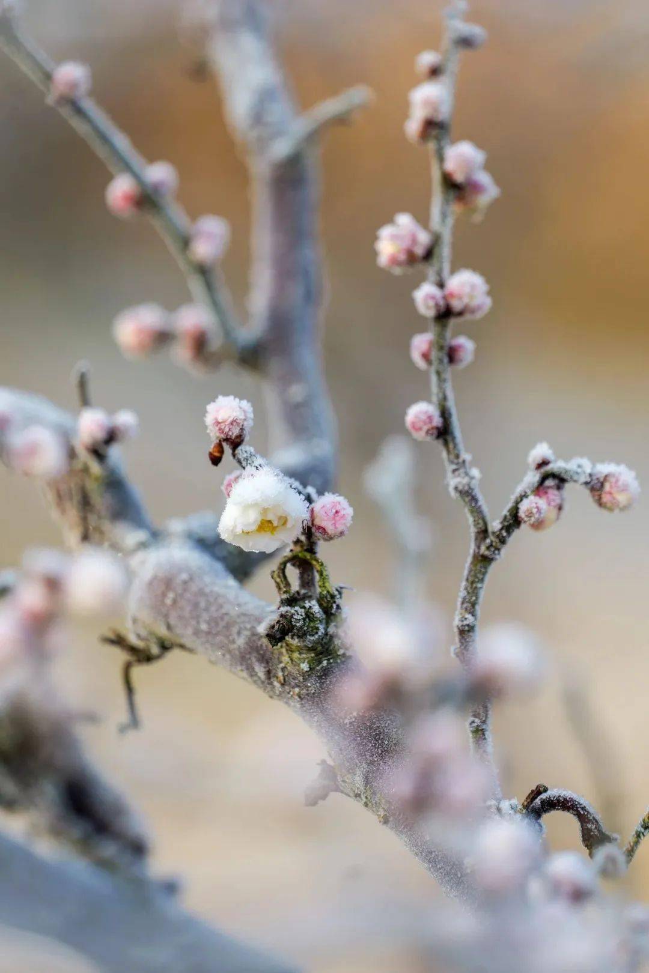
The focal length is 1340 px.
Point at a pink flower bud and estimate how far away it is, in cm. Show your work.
Position in the image: (95, 584)
Opposite edges: (84, 615), (107, 551)
Span in pixels = √((107 − 84)² + (615 − 551)²) = 68 px
Actual span ≈ 1.1 cm
Depth = focal length × actual span ÷ span in pixels = 1340 × 1.1 ÷ 68 = 21.7 cm
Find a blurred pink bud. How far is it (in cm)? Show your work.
Position in the image: (507, 660)
Opposite edges: (494, 696), (521, 624)
Span in pixels = √((521 − 494)² + (696 − 624)²) = 77 px
Actual span ≈ 1.1 cm
Depth = focal length × actual span ÷ span in pixels = 1340 × 1.1 ÷ 77 = 19.1 cm
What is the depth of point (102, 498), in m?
0.253
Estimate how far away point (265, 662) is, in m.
0.198
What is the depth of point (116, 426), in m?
0.242
